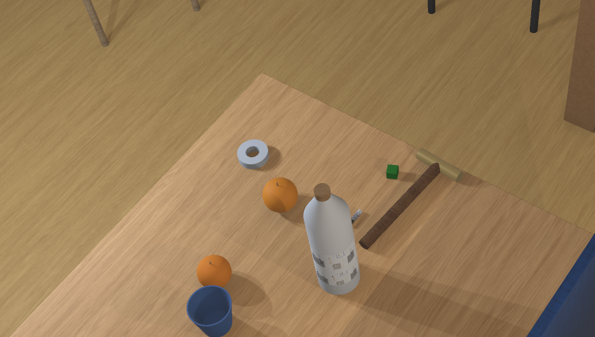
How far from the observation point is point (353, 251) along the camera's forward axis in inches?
72.06

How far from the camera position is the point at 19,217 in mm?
3176

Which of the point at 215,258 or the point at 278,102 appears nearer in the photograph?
the point at 215,258

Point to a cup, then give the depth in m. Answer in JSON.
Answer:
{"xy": [211, 310], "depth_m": 1.928}

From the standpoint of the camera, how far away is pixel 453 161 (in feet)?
10.073

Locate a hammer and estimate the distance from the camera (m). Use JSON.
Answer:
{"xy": [412, 194], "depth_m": 2.011}

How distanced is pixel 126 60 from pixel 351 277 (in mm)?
1943

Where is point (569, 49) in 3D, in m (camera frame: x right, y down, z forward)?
(0.954, -0.417, 3.289)

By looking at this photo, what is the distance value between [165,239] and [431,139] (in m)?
1.331

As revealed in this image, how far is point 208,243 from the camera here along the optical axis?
2.035 metres

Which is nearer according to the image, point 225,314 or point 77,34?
point 225,314

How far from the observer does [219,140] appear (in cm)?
220.5

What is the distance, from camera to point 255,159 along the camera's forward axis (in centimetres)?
213.1

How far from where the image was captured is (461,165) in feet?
10.027

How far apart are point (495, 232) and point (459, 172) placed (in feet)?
0.515

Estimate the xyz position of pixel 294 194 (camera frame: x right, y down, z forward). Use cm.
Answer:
(-0.7, 5.5, 202.0)

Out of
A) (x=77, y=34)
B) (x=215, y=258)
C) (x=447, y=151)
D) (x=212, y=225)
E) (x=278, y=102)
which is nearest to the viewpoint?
(x=215, y=258)

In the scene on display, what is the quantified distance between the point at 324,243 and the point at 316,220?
5.7 cm

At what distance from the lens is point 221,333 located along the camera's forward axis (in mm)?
1881
